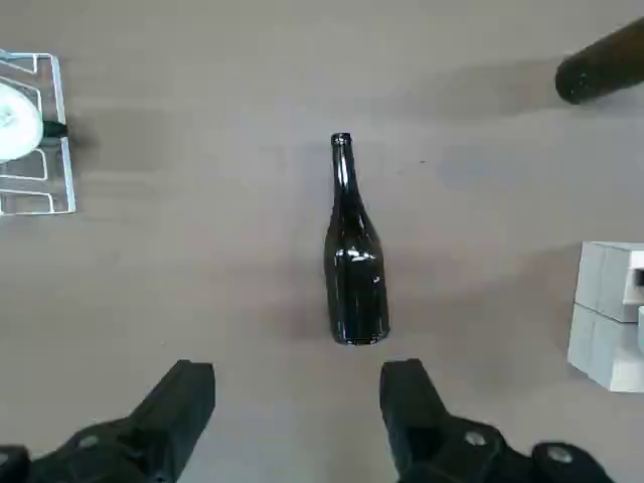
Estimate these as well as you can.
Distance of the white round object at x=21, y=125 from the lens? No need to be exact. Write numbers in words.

four hundred sixty-eight millimetres

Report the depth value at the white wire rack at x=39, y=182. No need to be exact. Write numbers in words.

five hundred eighty-three millimetres

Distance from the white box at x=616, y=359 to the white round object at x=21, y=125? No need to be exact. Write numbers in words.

eight hundred twenty-six millimetres

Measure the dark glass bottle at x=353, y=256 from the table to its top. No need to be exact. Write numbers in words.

eighty-one millimetres

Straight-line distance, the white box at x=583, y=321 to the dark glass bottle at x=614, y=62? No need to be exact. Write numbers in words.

three hundred sixty-five millimetres

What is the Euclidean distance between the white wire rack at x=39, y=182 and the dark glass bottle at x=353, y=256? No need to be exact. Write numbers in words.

four hundred eighty-six millimetres

